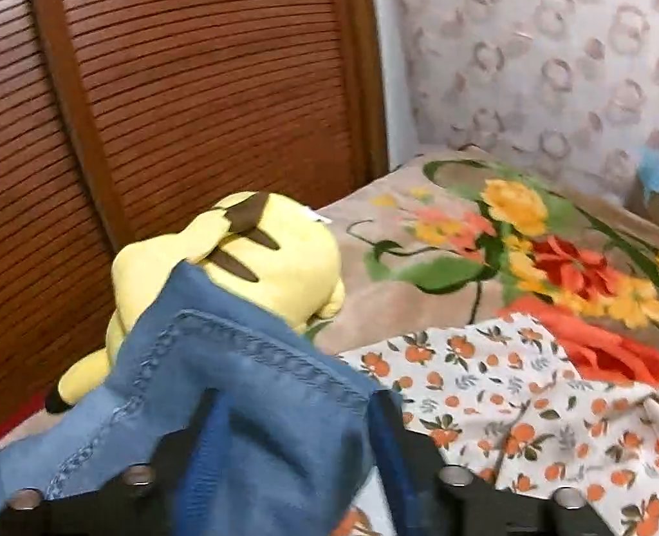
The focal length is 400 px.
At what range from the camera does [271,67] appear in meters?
0.75

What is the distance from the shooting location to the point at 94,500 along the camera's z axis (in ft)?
0.20

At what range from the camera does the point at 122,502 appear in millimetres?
60

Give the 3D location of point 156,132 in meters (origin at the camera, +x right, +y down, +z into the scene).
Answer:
(-0.285, -0.233, 0.607)

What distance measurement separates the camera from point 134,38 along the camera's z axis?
1.693ft

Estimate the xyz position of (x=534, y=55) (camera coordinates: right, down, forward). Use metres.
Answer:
(0.845, -0.877, 1.326)

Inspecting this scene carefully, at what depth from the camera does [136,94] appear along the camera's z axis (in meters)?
0.56

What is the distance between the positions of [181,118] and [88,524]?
694 millimetres

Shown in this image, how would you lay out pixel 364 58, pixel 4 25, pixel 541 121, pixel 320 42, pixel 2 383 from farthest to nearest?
pixel 541 121 > pixel 364 58 > pixel 320 42 > pixel 2 383 > pixel 4 25

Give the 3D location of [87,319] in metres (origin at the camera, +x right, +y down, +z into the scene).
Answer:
(-0.430, 0.085, 0.624)

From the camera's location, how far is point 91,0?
1.424ft

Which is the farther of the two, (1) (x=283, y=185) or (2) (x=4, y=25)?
(1) (x=283, y=185)

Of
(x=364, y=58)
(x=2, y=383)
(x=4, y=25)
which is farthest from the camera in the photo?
(x=364, y=58)

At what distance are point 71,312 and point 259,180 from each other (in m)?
0.45

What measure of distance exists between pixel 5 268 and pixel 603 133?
6.212 ft

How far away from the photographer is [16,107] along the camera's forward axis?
42.6 centimetres

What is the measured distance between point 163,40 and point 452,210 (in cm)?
67.7

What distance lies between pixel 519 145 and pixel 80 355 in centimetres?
175.4

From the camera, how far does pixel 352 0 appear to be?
88.0 centimetres

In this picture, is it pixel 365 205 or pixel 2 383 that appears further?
pixel 365 205

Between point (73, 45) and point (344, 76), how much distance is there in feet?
2.13

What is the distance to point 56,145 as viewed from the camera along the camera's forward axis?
499mm

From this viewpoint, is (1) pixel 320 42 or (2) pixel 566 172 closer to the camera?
(1) pixel 320 42
